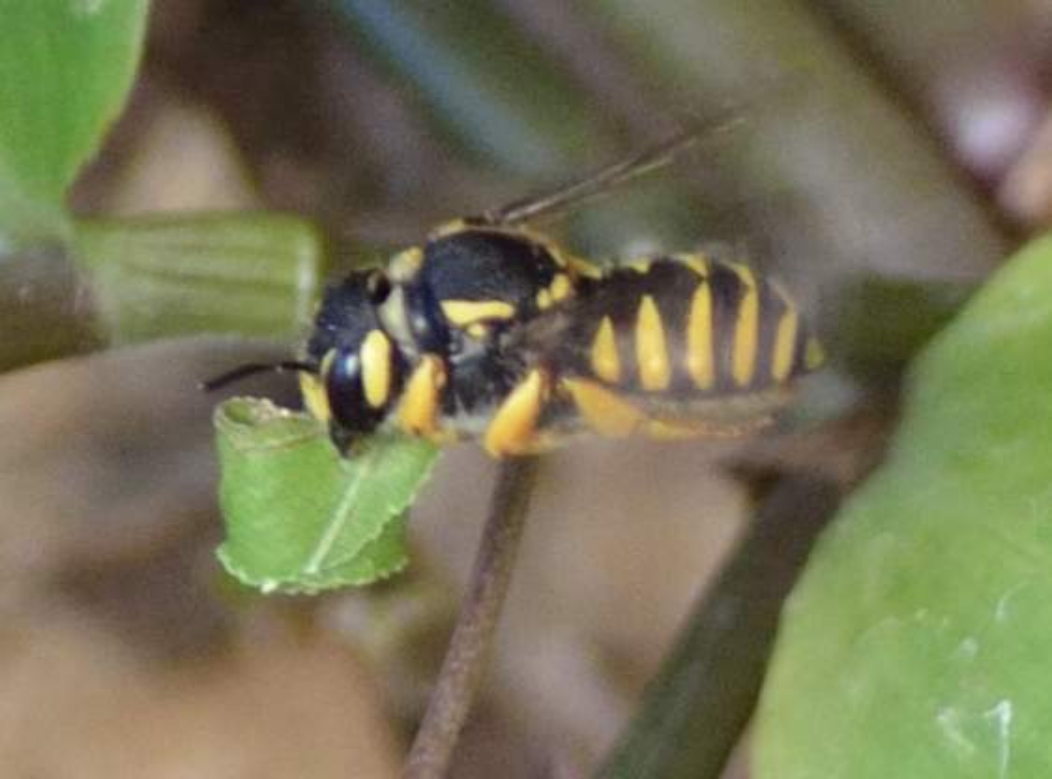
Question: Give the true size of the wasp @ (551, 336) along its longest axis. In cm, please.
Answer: 1.4 centimeters.

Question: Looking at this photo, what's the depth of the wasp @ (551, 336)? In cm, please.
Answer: 7.9 centimeters.

